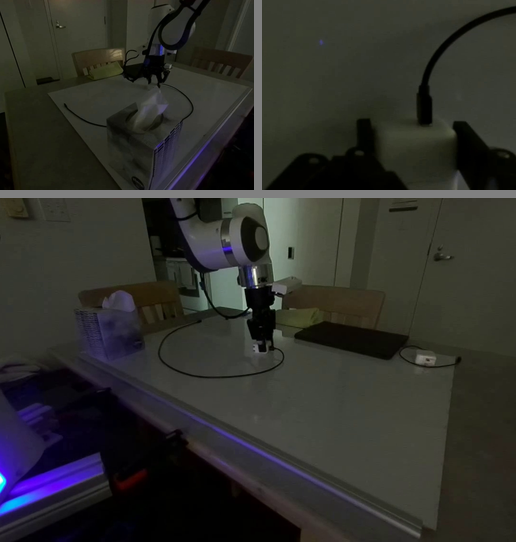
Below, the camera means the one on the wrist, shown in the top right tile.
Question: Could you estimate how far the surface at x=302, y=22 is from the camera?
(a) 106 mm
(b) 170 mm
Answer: b

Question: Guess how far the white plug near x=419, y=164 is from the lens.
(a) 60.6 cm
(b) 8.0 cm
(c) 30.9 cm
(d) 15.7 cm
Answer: d

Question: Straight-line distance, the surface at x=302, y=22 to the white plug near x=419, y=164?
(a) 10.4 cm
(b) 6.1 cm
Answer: a

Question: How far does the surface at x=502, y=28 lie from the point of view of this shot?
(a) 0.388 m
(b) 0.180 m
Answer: b

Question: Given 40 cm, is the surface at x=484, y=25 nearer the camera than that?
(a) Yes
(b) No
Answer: a

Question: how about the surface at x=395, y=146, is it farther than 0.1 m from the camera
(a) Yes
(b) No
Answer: a

